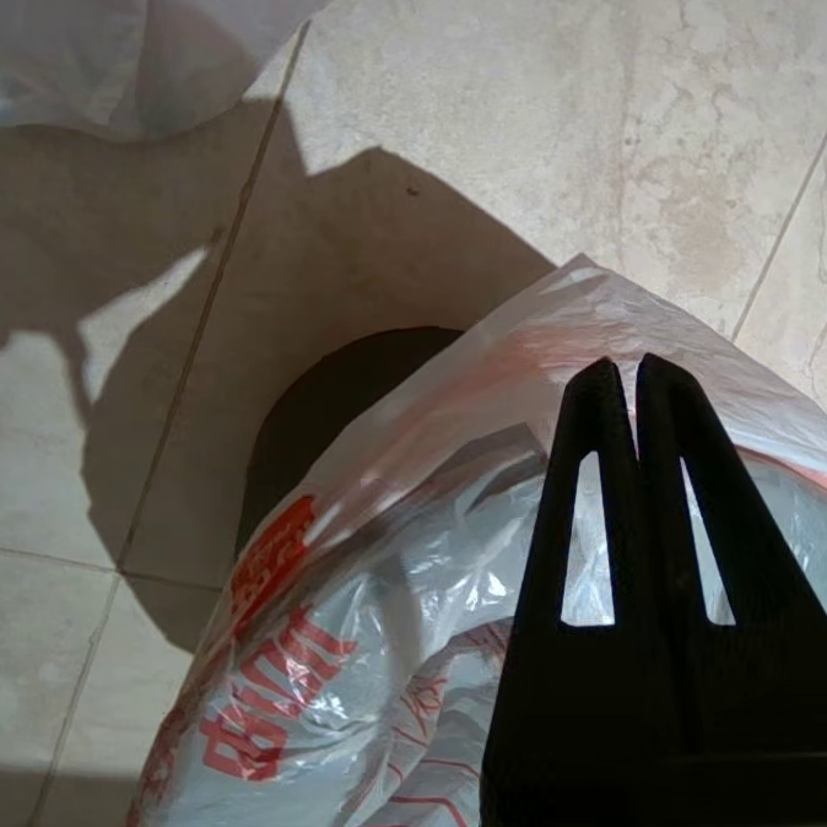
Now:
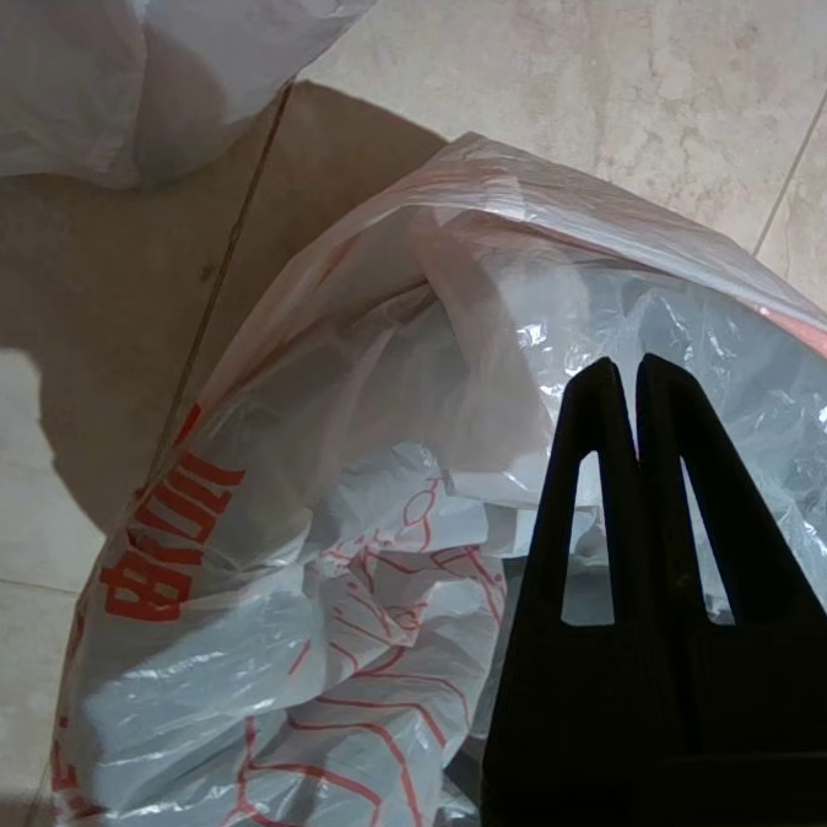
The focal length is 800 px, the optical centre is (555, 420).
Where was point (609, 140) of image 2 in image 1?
[637, 97]
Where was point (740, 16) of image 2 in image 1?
out of view
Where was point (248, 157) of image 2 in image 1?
[258, 112]
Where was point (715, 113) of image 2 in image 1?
[750, 68]
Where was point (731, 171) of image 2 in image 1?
[765, 130]
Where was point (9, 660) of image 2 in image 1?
[19, 632]
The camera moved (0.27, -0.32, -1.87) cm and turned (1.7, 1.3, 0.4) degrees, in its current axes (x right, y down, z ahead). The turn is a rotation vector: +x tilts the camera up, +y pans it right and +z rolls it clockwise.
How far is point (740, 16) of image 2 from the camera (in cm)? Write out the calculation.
Same point in image 1: out of view, so can't triangulate
Estimated depth: about 48.0 cm
